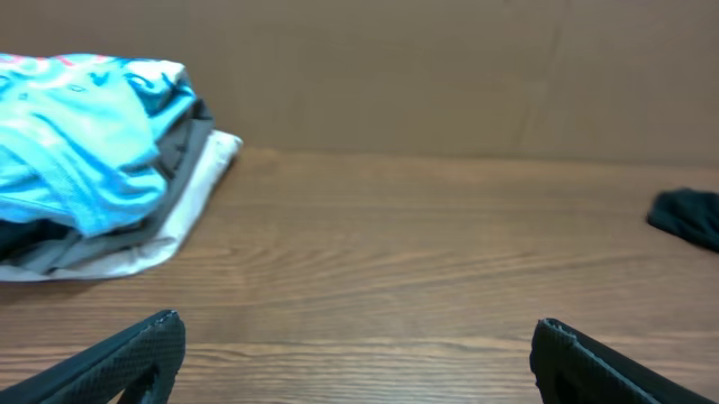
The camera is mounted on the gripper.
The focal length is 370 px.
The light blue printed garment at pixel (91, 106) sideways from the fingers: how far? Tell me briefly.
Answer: From here, 9.4 in left.
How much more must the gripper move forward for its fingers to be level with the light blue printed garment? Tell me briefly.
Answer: Looks like 10.0 in.
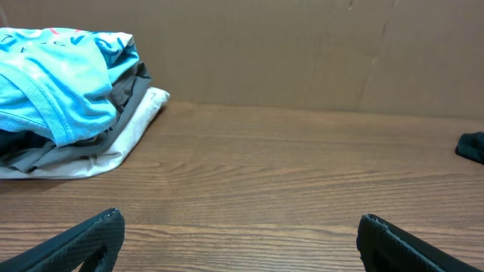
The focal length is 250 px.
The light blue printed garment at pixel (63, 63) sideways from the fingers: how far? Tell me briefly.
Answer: From here, 8.8 in left.
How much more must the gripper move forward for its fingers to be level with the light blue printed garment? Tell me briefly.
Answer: Looks like 9.5 in.
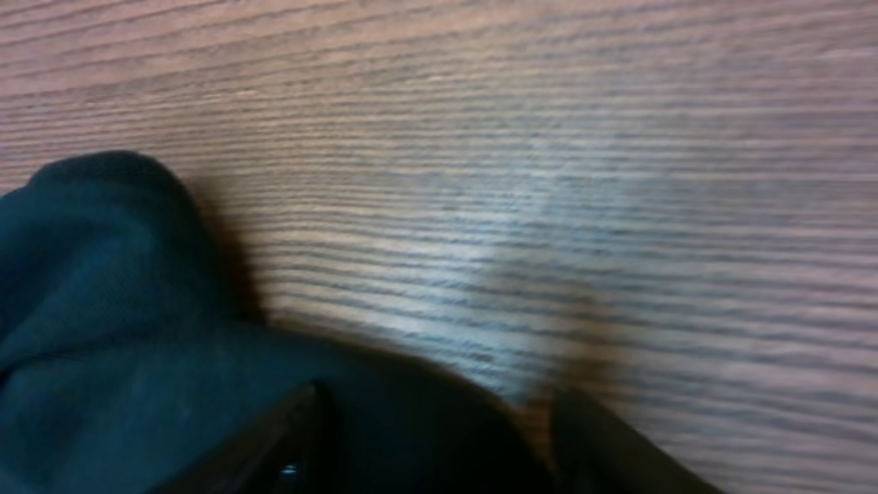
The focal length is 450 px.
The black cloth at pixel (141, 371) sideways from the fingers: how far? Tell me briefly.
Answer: From here, 2.5 in left.
